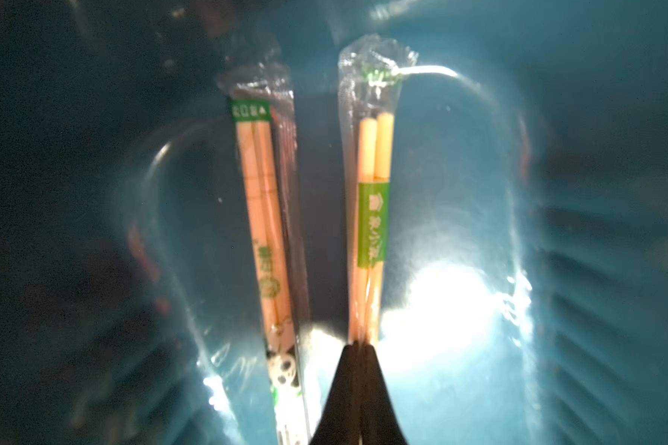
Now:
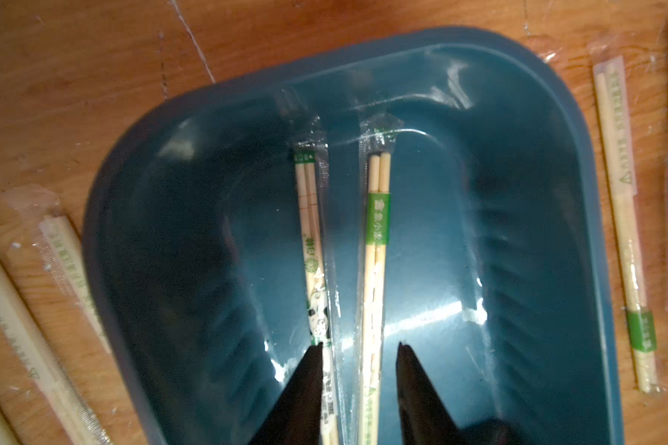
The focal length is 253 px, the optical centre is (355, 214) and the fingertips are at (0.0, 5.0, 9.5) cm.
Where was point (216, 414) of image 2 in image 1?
out of view
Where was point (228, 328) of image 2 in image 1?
[149, 374]
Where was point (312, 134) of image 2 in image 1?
[264, 69]
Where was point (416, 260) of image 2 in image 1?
[434, 278]
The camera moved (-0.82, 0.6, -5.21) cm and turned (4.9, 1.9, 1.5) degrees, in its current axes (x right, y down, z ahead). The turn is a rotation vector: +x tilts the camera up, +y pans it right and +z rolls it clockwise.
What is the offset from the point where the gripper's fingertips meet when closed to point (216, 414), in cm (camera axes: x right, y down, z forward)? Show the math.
In image 1: out of view, so can't triangulate
Depth ≈ 10.7 cm
Right of the camera ≈ -5.9 cm
Down from the camera ≈ 8.0 cm
Offset = (right, down, depth) − fingertips = (-5.9, 8.0, 10.7) − (0.0, 5.0, 9.5) = (-5.9, 3.0, 1.2) cm
Between the fingers? no
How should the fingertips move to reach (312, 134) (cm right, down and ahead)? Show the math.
In image 1: (264, 69)
Lens distortion: small
With the camera's turn undone = (264, 69) rotated by (-4.9, -1.9, -1.5) degrees = (255, 97)
Parallax in x = 255 − 312 = -57 px
Pixels from centre = 255 − 355 = -100 px
Depth = (focal length × move right − pixels from centre × move ahead) ÷ parallax = (253 × (-0.82) − (-100) × (-5.21)) ÷ (-57) = (-207.46 − 521) ÷ (-57) = -728.46 ÷ (-57) = 12.8 cm
Right of the camera ≈ -2.1 cm
Down from the camera ≈ -3.8 cm
Offset = (right, down, depth) − fingertips = (-2.1, -3.8, 12.8) − (0.0, 5.0, 9.5) = (-2.1, -8.8, 3.3) cm
Between the fingers? no
